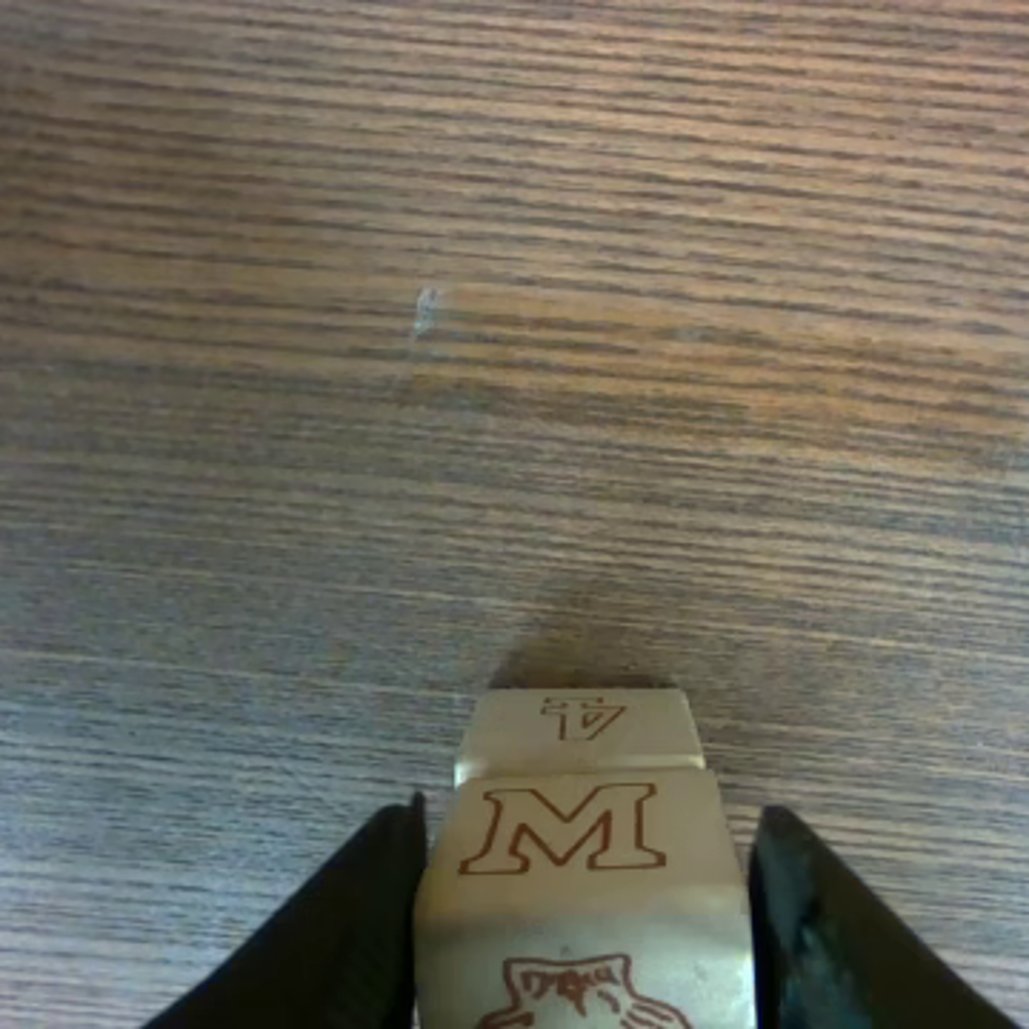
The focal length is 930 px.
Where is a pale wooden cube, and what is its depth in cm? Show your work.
Pixel: (581, 913)
Opposite edges: (418, 898), (747, 898)
Span in pixels = 747 - 418 = 329 px
Actual span ≈ 2.9 cm
Distance = focal length × actual span / span in pixels = 930 × 2.9 / 329 = 8.2 cm
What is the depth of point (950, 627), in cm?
13.9
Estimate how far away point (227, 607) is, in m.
0.14
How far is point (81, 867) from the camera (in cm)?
14.5
